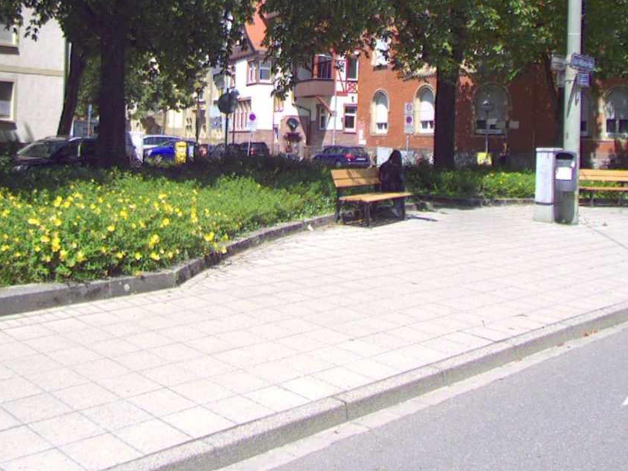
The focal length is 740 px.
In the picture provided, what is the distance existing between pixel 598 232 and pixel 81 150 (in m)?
12.4

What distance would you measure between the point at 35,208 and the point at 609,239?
8729mm

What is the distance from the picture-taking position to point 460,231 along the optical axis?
11760mm

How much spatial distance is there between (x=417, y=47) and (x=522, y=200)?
164 inches

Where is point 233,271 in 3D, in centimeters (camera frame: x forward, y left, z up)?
(735, 80, -34)

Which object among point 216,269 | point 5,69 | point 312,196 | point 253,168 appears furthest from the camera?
point 5,69

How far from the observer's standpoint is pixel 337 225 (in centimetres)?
1125

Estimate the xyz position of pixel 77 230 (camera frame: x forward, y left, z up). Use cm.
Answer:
(614, 201, 3)

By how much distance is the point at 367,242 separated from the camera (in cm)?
971

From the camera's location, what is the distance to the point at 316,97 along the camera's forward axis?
60395 mm

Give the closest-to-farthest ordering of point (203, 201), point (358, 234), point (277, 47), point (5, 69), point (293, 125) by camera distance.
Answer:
point (203, 201), point (358, 234), point (277, 47), point (5, 69), point (293, 125)

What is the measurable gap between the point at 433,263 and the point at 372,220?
2971mm

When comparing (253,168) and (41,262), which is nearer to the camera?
(41,262)

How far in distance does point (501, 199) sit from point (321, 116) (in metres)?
43.7

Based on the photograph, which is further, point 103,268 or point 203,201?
point 203,201

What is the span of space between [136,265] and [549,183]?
10.0 m

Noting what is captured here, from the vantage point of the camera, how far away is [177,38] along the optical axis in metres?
17.4

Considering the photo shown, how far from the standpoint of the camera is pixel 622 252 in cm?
1079

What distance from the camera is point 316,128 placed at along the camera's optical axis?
60624 mm

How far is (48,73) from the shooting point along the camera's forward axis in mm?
29658

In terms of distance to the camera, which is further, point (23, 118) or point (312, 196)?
point (23, 118)

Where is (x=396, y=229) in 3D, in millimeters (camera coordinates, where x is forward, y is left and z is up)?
(11310, -1162, 97)

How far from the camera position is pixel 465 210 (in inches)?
593
